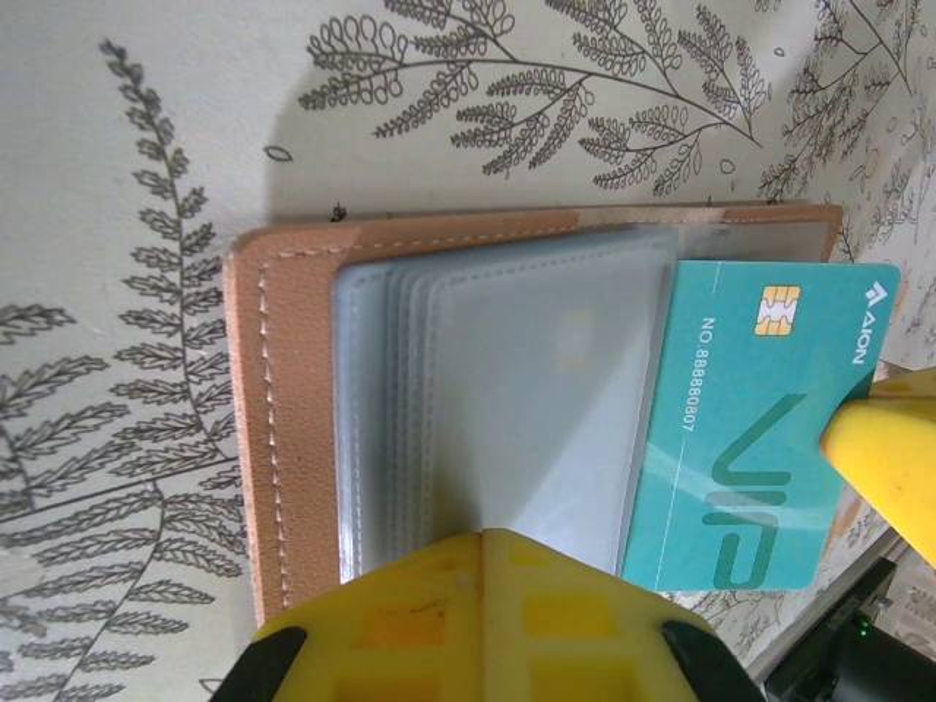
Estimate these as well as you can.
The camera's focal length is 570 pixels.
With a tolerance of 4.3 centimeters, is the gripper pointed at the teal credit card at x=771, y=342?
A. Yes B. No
B
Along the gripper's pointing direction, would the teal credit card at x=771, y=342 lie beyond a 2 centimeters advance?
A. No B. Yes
B
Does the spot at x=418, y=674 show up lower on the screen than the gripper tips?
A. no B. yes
B
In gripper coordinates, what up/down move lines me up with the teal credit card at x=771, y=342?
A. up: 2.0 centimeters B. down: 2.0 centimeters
A
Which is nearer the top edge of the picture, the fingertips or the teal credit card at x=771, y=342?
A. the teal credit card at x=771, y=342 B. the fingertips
A
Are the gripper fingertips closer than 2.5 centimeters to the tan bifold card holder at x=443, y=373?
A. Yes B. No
B
